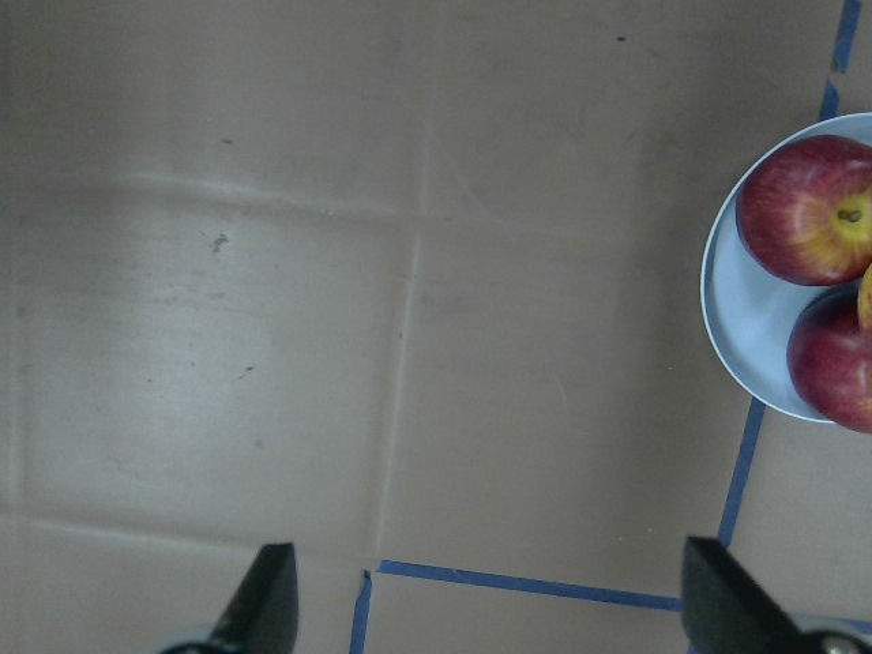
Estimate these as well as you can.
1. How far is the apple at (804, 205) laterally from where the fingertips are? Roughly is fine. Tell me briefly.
Close to 17 centimetres to the right.
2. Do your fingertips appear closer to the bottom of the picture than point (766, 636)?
No.
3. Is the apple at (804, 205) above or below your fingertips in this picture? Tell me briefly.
In the picture, the apple at (804, 205) is above the fingertips.
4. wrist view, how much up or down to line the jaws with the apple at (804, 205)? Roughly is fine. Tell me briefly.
Roughly 10 centimetres up.
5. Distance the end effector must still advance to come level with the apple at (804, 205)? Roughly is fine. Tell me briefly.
17 centimetres.
